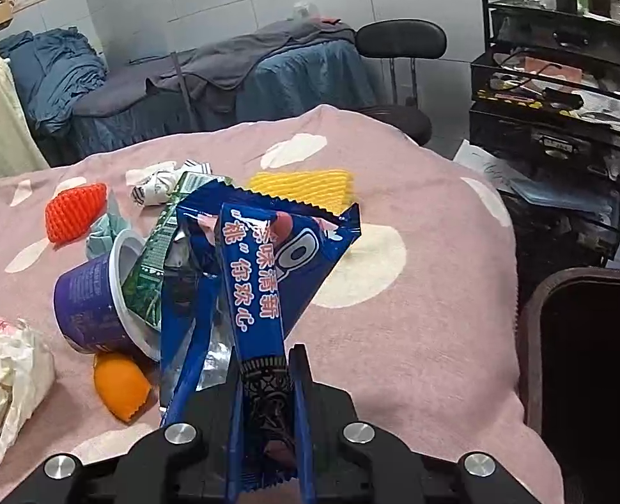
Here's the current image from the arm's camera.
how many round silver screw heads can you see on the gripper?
four
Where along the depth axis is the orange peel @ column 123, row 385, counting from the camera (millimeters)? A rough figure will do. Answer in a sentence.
Its depth is about 214 millimeters.
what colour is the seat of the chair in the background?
black
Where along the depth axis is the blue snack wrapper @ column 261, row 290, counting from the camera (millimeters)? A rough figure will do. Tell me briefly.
About 101 millimeters from the camera.
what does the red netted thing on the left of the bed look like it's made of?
It looks like soft plastic foam netting.
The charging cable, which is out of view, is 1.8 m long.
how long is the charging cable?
1.8 m
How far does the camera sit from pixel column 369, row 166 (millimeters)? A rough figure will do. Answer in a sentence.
It's 324 millimeters away.
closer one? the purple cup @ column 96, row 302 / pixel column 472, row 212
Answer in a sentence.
The purple cup @ column 96, row 302 sits closer.
